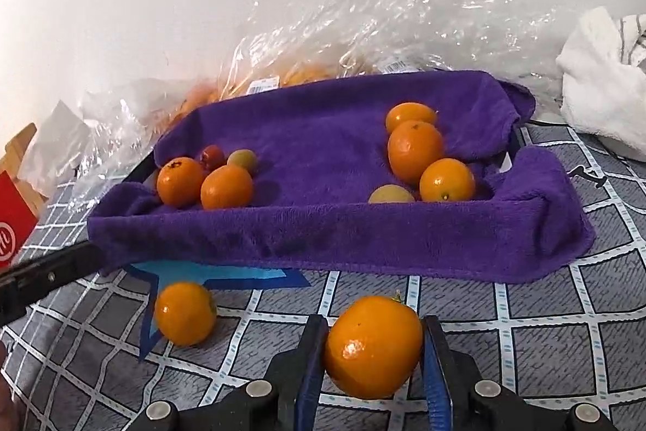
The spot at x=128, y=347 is 0.000 meters above the bed.
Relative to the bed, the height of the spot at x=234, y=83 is 0.049 meters.
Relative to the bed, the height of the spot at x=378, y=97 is 0.025 meters.
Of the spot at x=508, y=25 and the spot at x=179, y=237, the spot at x=508, y=25 is higher.
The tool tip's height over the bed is 0.016 meters.
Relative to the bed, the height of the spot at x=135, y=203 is 0.023 meters.
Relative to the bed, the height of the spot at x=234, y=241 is 0.022 meters.
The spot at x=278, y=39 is 0.091 meters above the bed.
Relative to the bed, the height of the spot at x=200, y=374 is 0.000 meters.
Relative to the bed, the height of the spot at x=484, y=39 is 0.059 meters.
